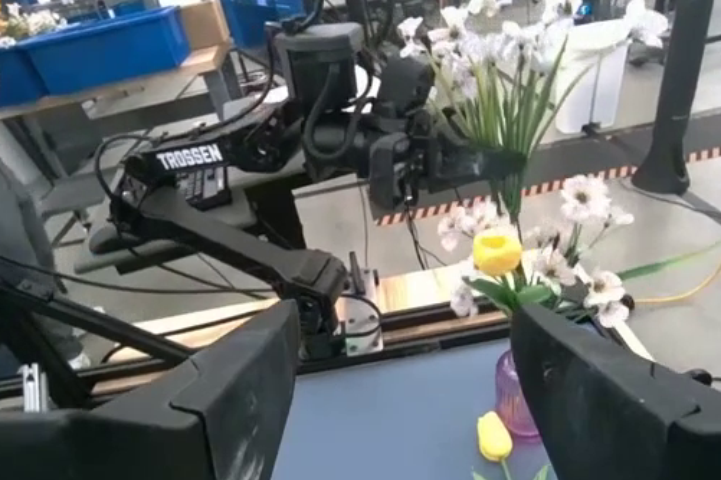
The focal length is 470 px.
Question: If the gripper were to line up with the yellow bud at <495, 253>, would it shift left or right?
Answer: right

Question: Still short of the yellow bud at <495, 253> after the jaws advance 9.1 cm straight ahead?
Answer: yes

